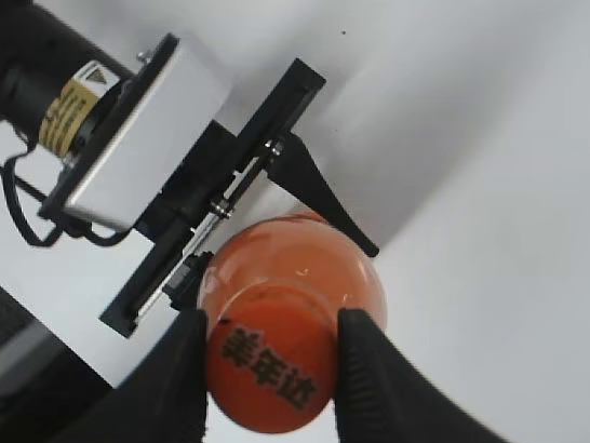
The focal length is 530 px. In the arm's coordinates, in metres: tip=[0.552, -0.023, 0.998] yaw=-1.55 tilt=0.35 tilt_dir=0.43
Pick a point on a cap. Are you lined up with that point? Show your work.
Cap: pixel (270, 362)
Where the gripper would land: (273, 352)
Gap right in the picture ≈ 0.001 m
Gap up in the picture ≈ 0.003 m
Picture right, in the arm's axes = (cos(yaw), sin(yaw)) = (cos(-1.55), sin(-1.55)) = (0.021, -1.000)
Picture up, in the arm's axes = (-sin(yaw), cos(yaw)) = (1.000, 0.021)
Move = gap right · picture right + gap up · picture up = 0.001 · (0.021, -1.000) + 0.003 · (1.000, 0.021) = (0.003, -0.001) m
New position = tip + move = (0.552, -0.023) + (0.003, -0.001) = (0.555, -0.024) m
Distance to move = √(0.003² + (-0.001)²) = 0.003 m
Lined up (within 0.02 m)? 0.003 < 0.02, so yes
